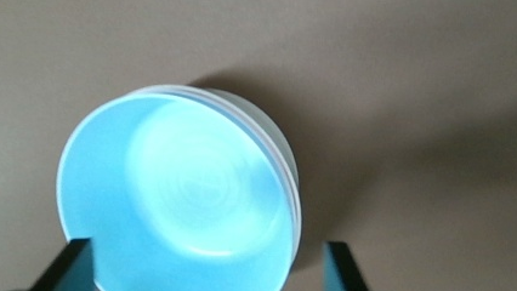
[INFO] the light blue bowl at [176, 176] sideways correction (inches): left 1.0
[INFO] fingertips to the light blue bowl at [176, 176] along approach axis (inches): 3.7
